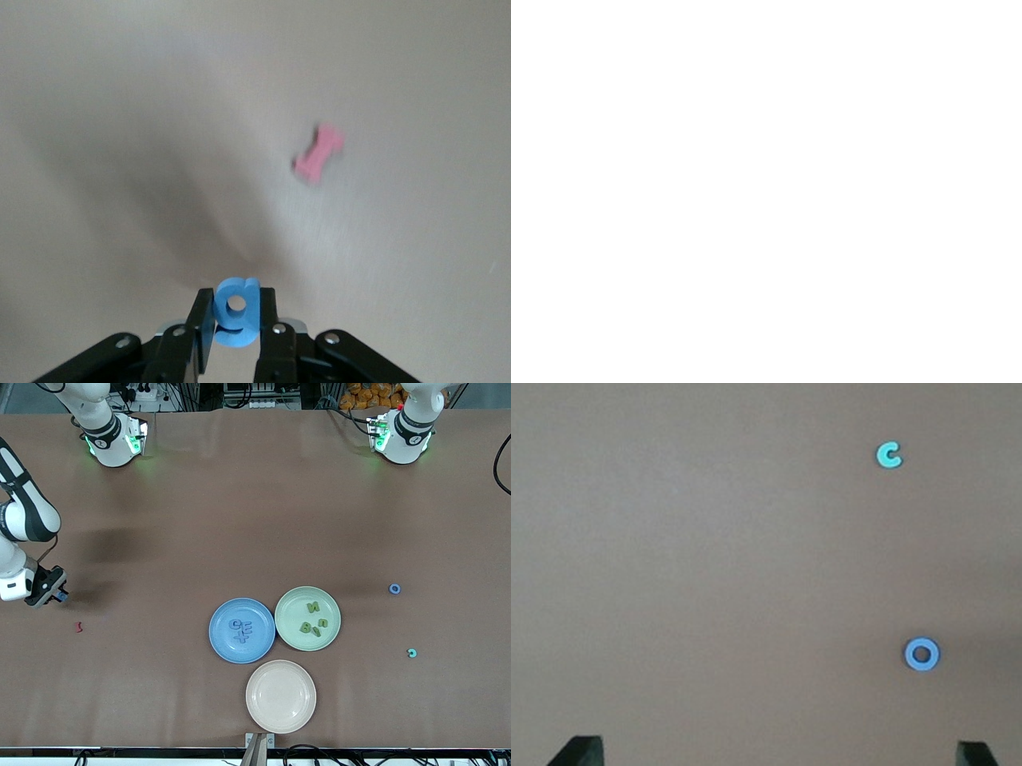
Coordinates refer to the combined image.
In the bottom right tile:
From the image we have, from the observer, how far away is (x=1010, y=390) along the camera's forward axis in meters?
0.568

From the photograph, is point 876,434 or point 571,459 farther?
point 571,459

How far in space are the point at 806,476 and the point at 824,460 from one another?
0.080 ft

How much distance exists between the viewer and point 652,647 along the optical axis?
2.075ft

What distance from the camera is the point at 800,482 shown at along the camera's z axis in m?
0.601

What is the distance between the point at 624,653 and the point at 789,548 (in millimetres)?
203

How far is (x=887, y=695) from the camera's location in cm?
60.6

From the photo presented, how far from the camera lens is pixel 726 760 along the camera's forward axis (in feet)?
2.072

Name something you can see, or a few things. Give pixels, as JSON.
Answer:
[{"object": "blue ring-shaped letter", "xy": [922, 655]}]

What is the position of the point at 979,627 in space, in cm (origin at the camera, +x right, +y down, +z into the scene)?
(21.5, 5.4, 59.0)

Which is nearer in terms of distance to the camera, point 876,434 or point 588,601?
point 876,434

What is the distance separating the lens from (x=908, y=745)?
1.992ft

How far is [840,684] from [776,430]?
0.266 meters

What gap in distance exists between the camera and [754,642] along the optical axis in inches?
24.37

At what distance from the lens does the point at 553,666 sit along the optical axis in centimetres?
64.7

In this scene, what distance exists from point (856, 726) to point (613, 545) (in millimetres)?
309

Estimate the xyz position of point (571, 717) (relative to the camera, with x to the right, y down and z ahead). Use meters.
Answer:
(-0.201, 0.148, 0.648)
